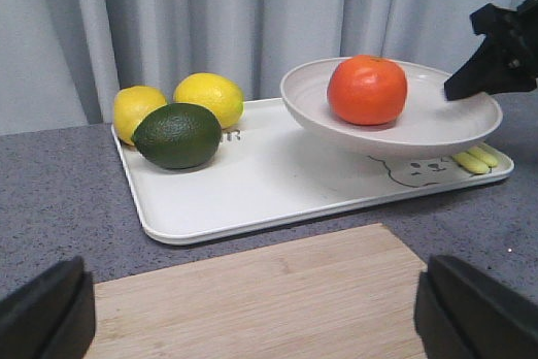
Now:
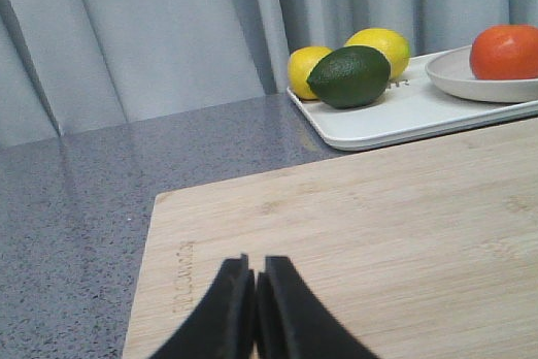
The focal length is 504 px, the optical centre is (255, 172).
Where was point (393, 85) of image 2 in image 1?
[225, 136]
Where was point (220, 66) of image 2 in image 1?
[32, 88]
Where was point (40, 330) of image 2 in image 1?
out of view
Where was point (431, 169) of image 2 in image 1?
[245, 307]
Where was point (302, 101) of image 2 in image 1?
[126, 148]
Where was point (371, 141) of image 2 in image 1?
[192, 238]
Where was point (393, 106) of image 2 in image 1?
[221, 173]
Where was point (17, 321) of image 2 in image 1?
out of view
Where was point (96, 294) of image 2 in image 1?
out of view
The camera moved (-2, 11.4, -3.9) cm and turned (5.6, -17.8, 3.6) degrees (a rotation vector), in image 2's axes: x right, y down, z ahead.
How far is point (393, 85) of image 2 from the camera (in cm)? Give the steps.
Same point in image 1: (225, 136)
Lens distortion: small
Without the rotation = (225, 136) rotated by (-5.6, 17.8, -3.6) degrees = (384, 182)
Shift in y = 182 − 85 = 97 px
Pixels from centre = 182 − 172 = 10 px
Depth = (focal length × move down − pixels from centre × move ahead) ÷ shift = (504 × 11.4 − 10 × (-3.9)) ÷ 97 = (5745.6 − (-39)) ÷ 97 = 5784.6 ÷ 97 = 59.6 cm
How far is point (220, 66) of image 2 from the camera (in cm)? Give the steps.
Same point in image 1: (32, 88)
Lens distortion: small
Without the rotation = (32, 88) rotated by (-5.6, 17.8, -3.6) degrees = (200, 151)
Shift in y = 151 − 66 = 85 px
Pixels from centre = 151 − 172 = -21 px
Depth = (focal length × move down − pixels from centre × move ahead) ÷ shift = (504 × 11.4 − (-21) × (-3.9)) ÷ 85 = (5745.6 − 81.9) ÷ 85 = 5663.7 ÷ 85 = 66.6 cm
